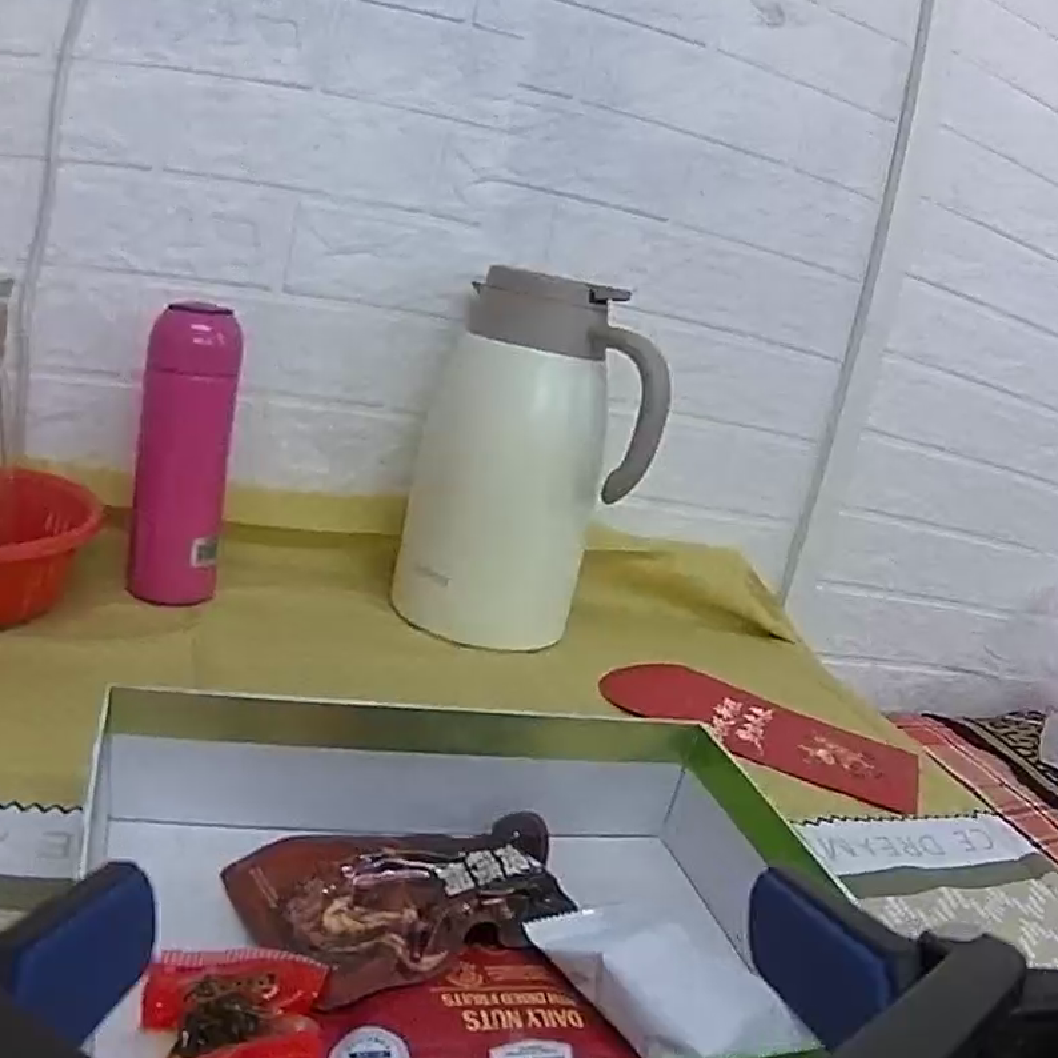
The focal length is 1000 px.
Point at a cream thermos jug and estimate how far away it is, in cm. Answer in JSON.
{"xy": [508, 484], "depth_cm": 65.9}
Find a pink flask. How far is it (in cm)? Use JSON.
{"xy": [189, 383], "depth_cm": 60.2}
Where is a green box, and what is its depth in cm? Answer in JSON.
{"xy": [197, 780], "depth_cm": 41.9}
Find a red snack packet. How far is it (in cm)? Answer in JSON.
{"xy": [501, 1014], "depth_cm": 34.2}
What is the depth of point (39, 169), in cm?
59.2
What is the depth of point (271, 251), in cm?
66.3
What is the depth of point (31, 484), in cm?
65.0
